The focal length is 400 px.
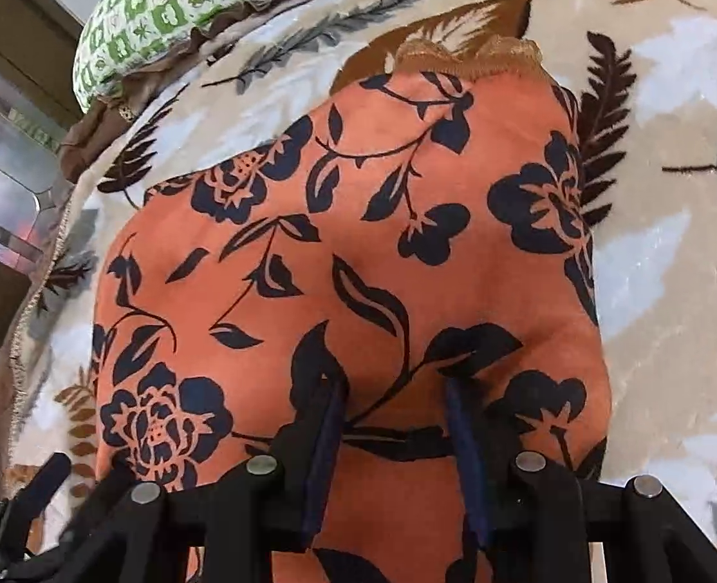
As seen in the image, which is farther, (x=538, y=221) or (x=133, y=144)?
(x=133, y=144)

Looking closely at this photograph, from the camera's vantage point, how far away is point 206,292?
0.16m

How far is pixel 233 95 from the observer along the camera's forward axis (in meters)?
0.31

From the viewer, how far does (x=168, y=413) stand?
13.6 centimetres

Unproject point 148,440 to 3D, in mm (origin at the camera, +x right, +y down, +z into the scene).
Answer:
(-86, 60, 136)

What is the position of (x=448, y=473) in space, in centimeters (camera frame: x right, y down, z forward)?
(2.3, 4.8, 9.5)

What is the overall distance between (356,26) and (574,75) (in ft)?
0.62

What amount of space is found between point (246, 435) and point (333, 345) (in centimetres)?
4.3

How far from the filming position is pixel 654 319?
0.389 ft

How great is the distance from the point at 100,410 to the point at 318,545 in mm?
121

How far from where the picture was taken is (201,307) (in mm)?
153

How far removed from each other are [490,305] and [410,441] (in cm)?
4.5

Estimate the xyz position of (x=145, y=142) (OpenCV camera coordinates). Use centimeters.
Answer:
(-21.2, -14.3, 32.7)

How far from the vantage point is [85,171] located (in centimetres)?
40.7

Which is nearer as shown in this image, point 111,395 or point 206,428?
point 206,428

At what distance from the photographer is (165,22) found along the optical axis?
0.32 meters

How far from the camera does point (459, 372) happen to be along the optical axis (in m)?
0.11

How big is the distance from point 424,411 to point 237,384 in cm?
6.4

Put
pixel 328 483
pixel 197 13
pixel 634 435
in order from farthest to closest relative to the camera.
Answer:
pixel 197 13 > pixel 634 435 > pixel 328 483

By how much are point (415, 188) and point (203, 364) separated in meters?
0.10

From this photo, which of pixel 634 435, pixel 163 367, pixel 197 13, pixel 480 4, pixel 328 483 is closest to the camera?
pixel 328 483

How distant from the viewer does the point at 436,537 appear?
87mm

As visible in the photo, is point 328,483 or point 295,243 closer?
point 328,483
